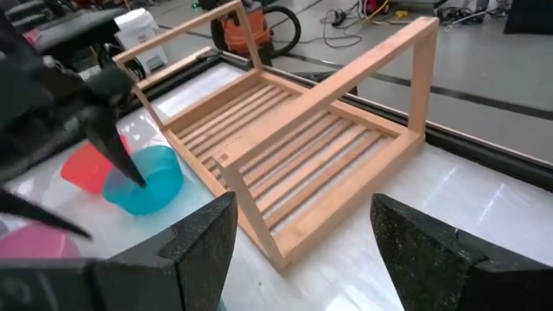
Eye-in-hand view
To grab the pink bowl at (37, 242), should the gripper move toward the left or right side of the image?
left
Suppose the right side of the image were blacked out. Would the teal bowl at (141, 201) be hidden?
no
